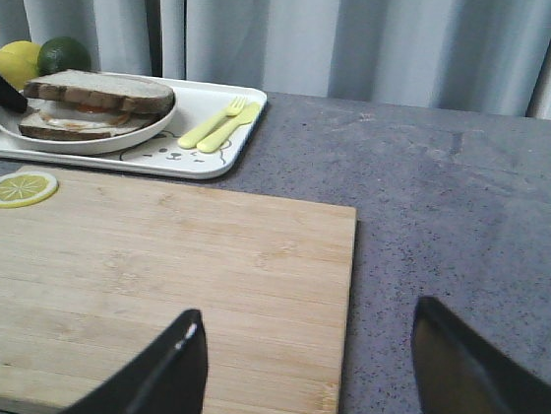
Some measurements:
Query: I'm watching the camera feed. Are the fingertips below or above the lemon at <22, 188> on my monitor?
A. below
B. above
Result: A
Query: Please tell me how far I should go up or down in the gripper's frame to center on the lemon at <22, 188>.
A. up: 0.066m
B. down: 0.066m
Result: B
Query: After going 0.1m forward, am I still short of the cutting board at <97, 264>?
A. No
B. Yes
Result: B
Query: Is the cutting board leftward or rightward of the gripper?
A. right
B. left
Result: B
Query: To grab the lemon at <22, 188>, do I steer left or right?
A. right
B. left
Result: B
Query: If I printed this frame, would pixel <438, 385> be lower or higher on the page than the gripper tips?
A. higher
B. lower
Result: B
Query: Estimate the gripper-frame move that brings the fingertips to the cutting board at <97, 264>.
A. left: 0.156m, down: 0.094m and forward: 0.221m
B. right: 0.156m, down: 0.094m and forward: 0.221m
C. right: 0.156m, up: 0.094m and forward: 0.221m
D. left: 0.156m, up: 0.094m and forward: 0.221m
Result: A
